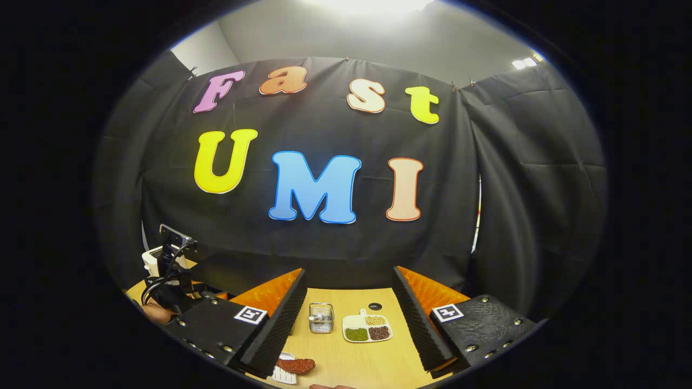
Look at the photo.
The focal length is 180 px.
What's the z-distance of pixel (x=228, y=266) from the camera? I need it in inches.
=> about 22.5 inches
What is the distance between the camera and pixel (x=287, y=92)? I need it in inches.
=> about 23.9 inches
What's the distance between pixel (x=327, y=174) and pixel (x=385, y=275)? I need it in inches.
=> about 21.2 inches
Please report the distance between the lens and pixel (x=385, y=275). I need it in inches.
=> about 26.7 inches
